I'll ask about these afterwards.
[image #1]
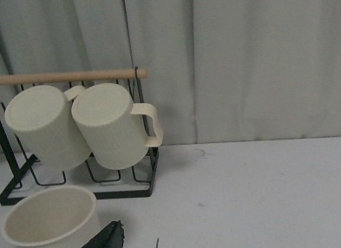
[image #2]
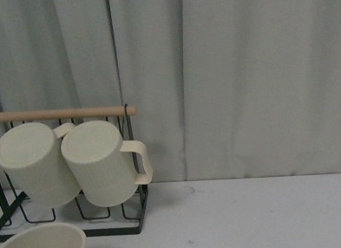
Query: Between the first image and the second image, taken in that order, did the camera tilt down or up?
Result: up
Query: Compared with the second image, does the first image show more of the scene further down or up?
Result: down
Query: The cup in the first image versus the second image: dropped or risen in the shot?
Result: risen
